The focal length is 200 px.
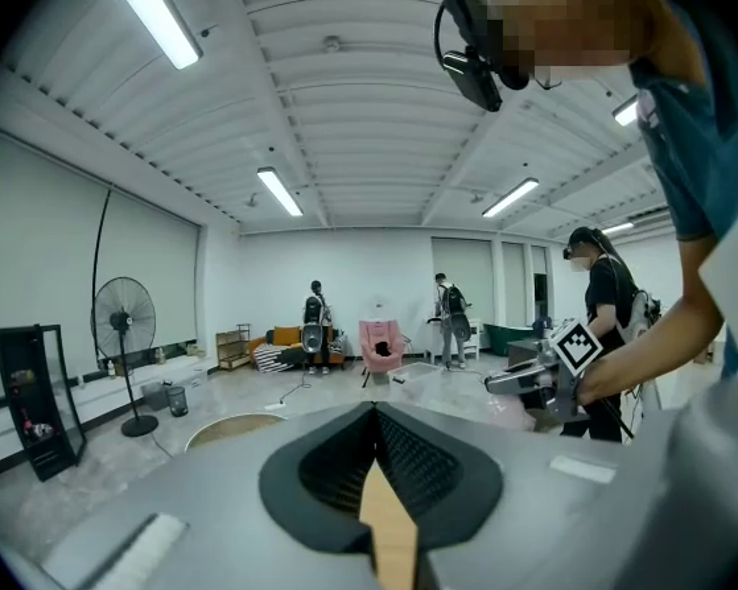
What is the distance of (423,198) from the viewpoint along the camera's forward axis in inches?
126.05

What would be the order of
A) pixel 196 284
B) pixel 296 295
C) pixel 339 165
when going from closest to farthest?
pixel 339 165
pixel 196 284
pixel 296 295

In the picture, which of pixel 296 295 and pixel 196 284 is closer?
pixel 196 284

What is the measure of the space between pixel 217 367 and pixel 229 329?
2.587 feet

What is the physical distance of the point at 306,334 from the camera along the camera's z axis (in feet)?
9.61

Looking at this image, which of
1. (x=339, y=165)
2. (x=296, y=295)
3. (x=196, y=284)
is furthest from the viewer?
(x=296, y=295)

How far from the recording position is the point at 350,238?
405.5 centimetres

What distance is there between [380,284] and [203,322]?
10.987 feet

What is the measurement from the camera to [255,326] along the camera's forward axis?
3.85m

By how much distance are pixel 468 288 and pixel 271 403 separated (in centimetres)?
426.3

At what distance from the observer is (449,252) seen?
419.6 cm

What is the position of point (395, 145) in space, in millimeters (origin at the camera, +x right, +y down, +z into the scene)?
(287, -1727, 1997)

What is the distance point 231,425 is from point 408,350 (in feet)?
11.37

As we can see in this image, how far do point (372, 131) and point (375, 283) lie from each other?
2677 mm

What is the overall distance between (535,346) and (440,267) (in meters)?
3.01

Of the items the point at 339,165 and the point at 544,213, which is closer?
the point at 339,165

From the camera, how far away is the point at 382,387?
2.55 metres

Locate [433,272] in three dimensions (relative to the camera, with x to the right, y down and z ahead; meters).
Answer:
(1.391, -0.497, 4.146)

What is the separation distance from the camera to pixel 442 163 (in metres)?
2.25

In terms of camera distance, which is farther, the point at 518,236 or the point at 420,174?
the point at 518,236

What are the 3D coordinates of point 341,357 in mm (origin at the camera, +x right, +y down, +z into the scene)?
(-488, 1074, 3317)

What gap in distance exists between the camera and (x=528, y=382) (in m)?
0.24

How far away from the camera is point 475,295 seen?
4165 millimetres
